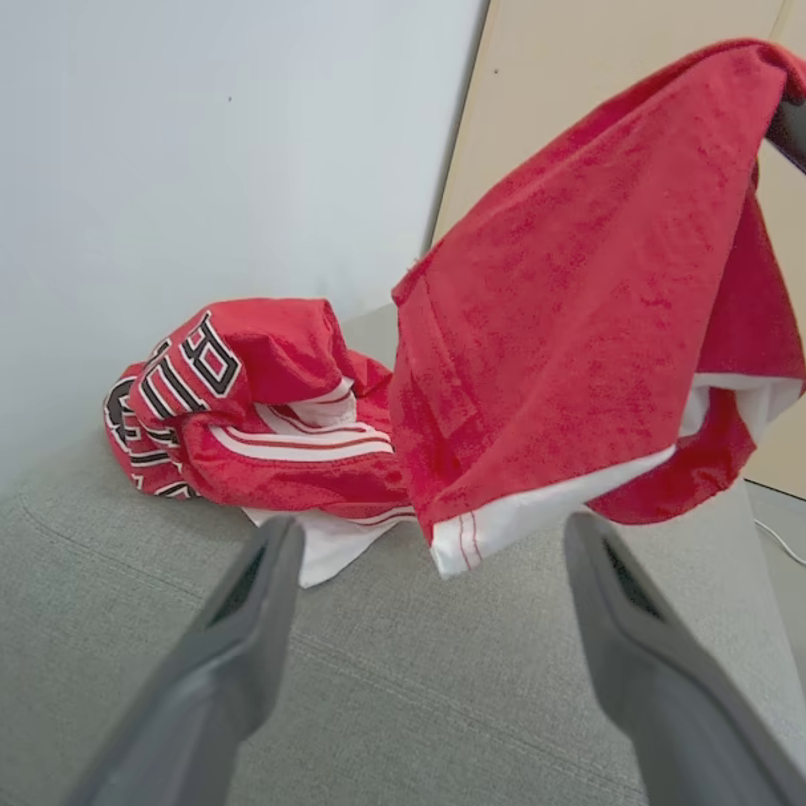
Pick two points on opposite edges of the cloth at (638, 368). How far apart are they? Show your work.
Physical size ≈ 16.9 cm
Endpoints: (575, 125), (677, 515)
Size in pixels = √((677 - 575)² + (515 - 125)²) = 403 px
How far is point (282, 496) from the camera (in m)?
0.37
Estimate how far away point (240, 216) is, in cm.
88.2
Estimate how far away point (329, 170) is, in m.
1.06
